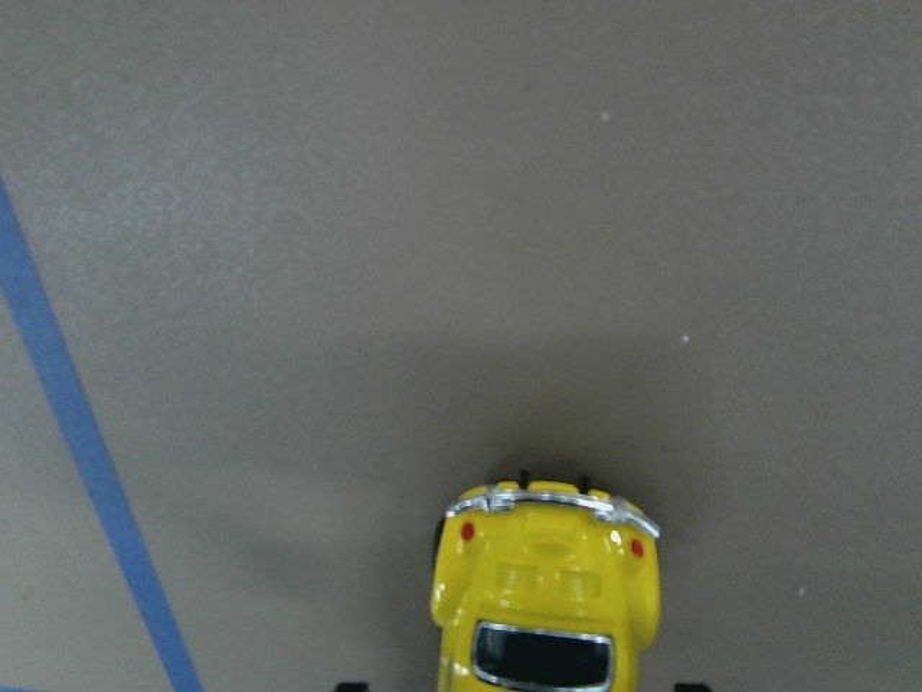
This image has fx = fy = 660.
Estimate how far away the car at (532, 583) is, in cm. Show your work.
Real size ≈ 4.6 cm
Opposite edges: (432, 583), (659, 583)
Apparent size = 659 − 432 = 227 px
Distance from the camera = focal length × real size ÷ apparent size = 660 × 4.6 ÷ 227 = 13.4 cm
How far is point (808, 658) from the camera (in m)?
0.162
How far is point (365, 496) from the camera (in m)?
0.160
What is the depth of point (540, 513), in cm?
13.3
